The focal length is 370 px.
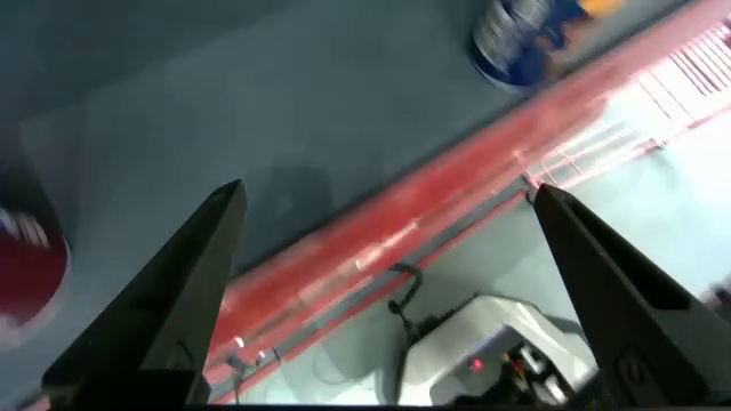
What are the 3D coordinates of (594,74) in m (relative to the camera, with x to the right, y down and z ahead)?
(0.165, -0.099, 0.268)

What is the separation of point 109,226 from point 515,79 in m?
0.260

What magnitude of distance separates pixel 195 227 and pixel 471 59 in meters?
0.224

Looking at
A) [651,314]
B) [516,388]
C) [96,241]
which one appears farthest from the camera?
[516,388]

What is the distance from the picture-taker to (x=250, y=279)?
0.200m

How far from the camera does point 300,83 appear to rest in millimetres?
241

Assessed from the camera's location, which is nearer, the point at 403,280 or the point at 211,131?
the point at 211,131

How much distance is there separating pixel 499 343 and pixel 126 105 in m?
0.938

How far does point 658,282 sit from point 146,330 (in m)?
0.110

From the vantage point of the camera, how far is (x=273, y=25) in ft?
0.834

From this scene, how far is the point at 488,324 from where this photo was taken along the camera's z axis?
3.060 feet

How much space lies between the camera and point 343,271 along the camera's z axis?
232 millimetres

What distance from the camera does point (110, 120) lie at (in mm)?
223

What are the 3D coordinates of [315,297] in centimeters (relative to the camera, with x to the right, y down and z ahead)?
(-3.0, 5.2, 22.9)

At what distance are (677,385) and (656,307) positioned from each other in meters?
0.020

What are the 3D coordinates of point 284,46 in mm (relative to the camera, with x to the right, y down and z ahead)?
(-54, -111, 250)

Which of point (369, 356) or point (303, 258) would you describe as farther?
point (369, 356)

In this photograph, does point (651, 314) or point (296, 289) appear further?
point (296, 289)

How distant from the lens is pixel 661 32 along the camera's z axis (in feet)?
0.934

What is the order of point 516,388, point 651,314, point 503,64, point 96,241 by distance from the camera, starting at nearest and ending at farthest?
point 651,314 < point 96,241 < point 503,64 < point 516,388

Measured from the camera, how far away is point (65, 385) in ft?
0.201

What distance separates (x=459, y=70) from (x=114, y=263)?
9.35 inches

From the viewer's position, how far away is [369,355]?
3.516 ft
